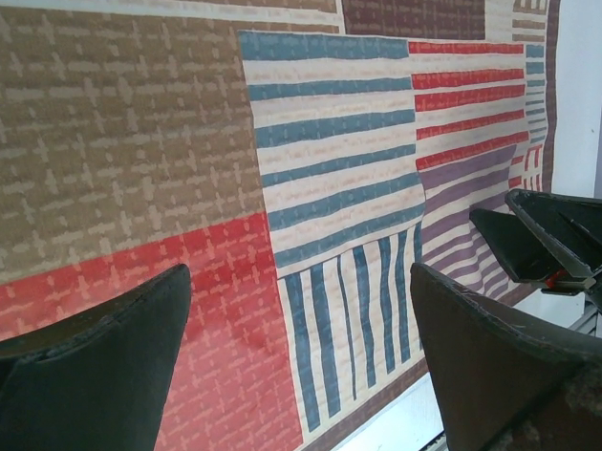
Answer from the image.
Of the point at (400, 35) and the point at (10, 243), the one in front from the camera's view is the point at (10, 243).
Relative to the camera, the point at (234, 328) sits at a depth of 22.9 cm.
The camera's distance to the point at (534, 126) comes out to 44.0 cm.
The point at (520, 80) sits 40.6 cm from the camera.
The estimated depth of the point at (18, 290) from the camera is 16.2 cm.
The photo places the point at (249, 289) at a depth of 23.2 cm.
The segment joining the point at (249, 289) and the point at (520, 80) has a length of 38.2 cm.
